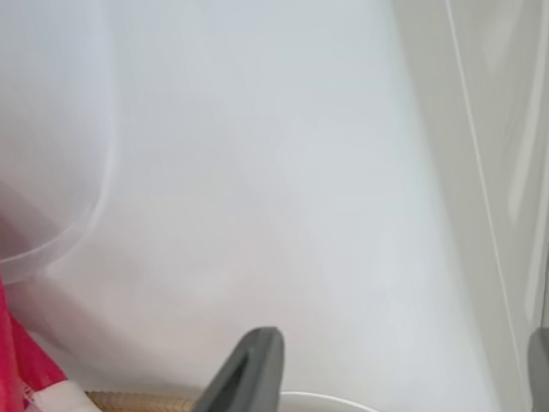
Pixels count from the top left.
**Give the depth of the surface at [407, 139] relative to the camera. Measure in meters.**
0.198 m

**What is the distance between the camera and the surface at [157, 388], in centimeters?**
42.2 cm

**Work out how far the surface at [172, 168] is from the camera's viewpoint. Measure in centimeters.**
24.7 cm

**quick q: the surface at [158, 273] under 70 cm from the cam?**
yep

